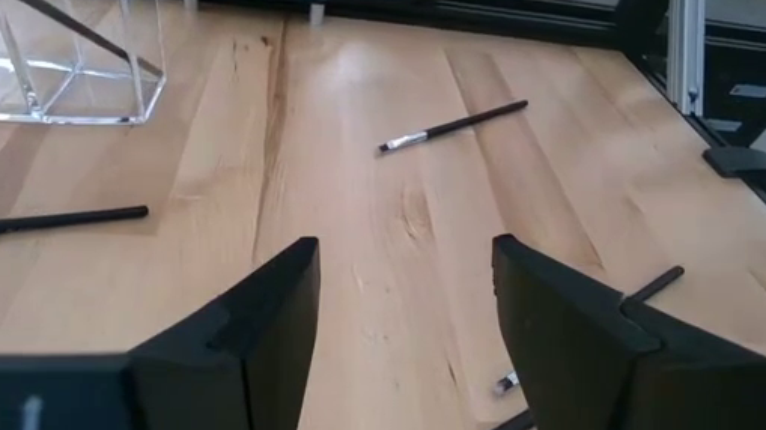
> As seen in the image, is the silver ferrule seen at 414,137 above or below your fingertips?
In the image, the silver ferrule seen at 414,137 is above the fingertips.
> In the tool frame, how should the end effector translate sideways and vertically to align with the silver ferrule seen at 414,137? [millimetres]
It's 22 millimetres right and 29 millimetres down in the gripper's frame.
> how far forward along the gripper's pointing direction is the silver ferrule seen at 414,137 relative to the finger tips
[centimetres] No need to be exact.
I'd say 21 centimetres.
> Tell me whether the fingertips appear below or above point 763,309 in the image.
In the image, the fingertips are above point 763,309.
